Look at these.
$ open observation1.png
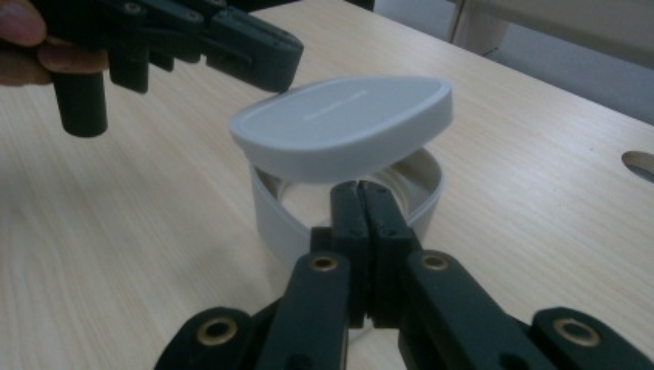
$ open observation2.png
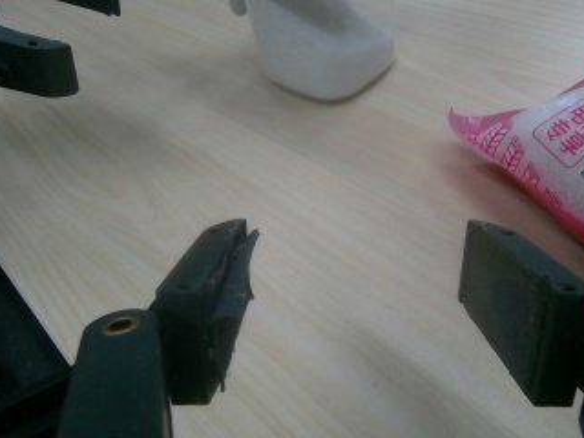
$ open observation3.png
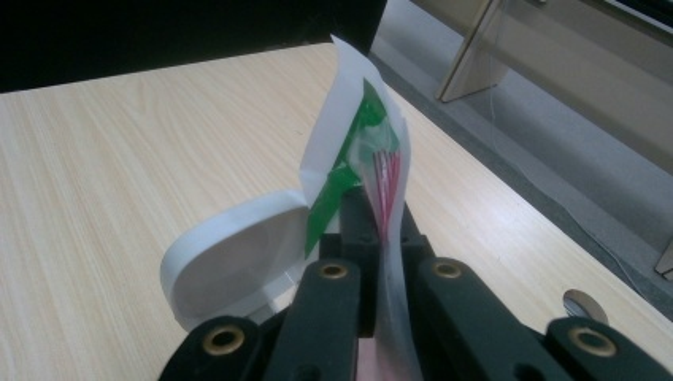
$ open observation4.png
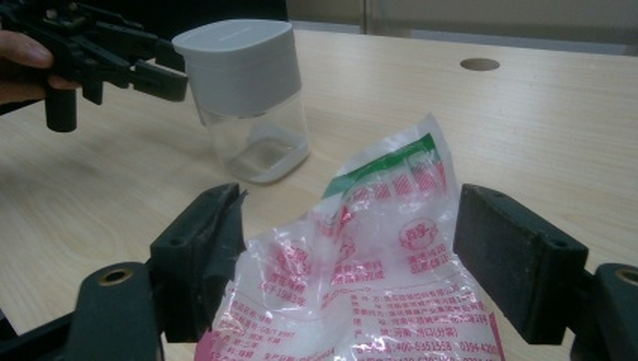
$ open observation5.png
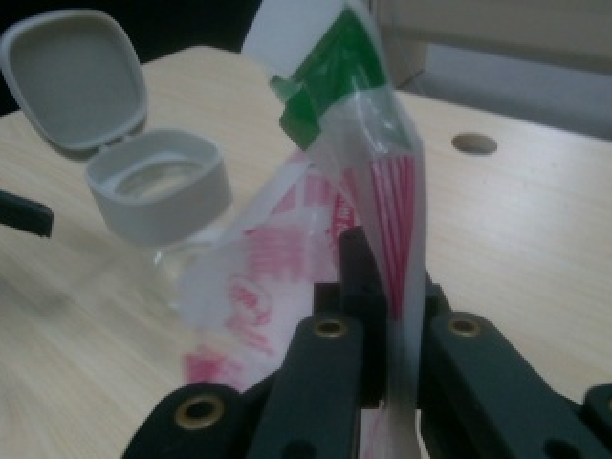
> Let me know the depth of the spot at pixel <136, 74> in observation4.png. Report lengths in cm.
It's 25.9 centimeters away.
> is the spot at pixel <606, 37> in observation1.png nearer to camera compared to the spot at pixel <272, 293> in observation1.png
nope
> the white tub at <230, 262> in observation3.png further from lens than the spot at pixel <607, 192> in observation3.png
nope
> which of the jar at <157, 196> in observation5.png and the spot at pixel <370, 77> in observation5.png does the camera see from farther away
The jar at <157, 196> in observation5.png is further away.
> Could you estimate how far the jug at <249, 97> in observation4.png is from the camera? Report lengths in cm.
23.4 centimeters or so.
